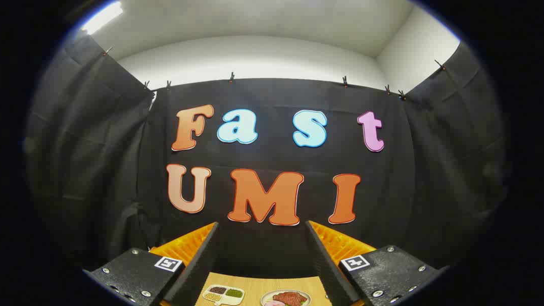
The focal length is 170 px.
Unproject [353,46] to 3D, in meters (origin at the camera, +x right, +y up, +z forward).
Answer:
(1.151, 1.691, 1.614)

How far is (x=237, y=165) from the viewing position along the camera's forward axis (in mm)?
827

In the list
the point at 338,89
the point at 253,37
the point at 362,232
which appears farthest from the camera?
the point at 253,37

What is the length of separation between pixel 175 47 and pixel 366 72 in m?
2.561

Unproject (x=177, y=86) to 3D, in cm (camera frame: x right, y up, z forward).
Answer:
(-68.5, 56.3, 97.4)

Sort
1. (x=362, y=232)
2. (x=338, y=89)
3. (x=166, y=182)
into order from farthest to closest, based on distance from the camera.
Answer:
(x=338, y=89)
(x=166, y=182)
(x=362, y=232)

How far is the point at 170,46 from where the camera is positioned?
1535 millimetres

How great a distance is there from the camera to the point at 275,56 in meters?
1.514

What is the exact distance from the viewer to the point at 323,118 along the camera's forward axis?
2.837 ft

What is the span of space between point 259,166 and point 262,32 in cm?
203.7

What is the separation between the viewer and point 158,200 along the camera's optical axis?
0.810 m

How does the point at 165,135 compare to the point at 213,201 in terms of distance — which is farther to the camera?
the point at 165,135

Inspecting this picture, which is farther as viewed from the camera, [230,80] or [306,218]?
[230,80]

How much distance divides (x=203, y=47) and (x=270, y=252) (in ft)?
7.907

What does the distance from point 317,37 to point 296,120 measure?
1778 millimetres

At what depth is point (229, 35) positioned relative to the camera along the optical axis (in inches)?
63.20

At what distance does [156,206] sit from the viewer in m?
0.802

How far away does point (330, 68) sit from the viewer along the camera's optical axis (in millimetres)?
1517

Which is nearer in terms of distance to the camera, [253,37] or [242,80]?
[242,80]

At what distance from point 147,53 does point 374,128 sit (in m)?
3.055

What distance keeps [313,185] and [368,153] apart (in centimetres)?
38.0

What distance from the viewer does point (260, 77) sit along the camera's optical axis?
1078 mm

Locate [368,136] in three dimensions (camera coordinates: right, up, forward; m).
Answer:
(0.562, 0.114, 0.839)
